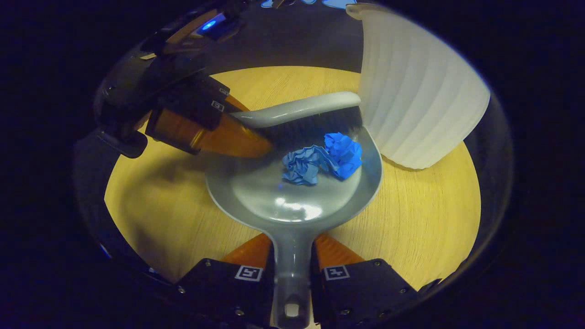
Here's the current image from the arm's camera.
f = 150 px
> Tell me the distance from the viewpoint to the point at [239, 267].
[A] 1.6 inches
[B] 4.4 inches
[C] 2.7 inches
[C] 2.7 inches
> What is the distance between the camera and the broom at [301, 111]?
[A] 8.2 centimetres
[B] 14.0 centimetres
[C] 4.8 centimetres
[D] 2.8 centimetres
[B] 14.0 centimetres
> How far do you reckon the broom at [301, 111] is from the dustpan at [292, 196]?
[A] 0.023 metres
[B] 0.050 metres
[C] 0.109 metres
[C] 0.109 metres
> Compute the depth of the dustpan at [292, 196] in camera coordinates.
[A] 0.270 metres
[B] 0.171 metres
[B] 0.171 metres
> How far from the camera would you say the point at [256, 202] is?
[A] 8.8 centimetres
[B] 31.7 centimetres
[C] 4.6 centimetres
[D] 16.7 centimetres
[D] 16.7 centimetres
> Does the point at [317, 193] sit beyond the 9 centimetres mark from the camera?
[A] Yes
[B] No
[A] Yes
